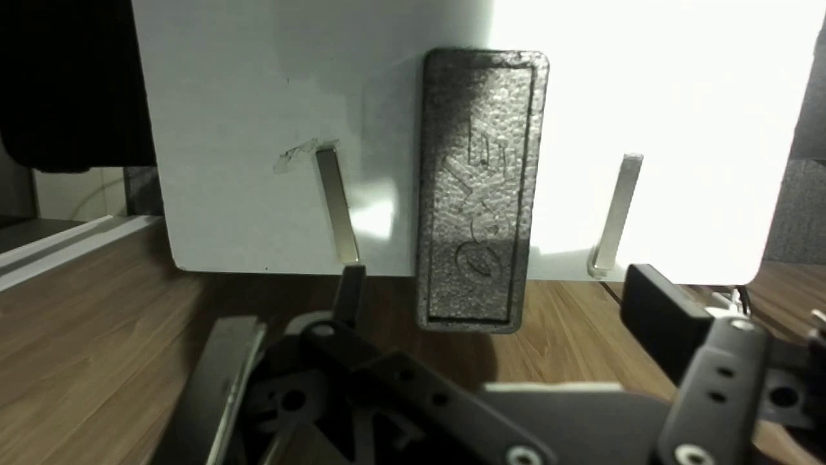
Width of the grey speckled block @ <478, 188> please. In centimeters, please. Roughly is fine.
approximately 5 centimeters
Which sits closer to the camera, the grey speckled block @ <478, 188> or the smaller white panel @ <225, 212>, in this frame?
the grey speckled block
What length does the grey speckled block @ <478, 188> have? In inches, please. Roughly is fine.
approximately 5 inches
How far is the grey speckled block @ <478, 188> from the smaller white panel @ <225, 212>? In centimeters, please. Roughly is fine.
approximately 14 centimeters
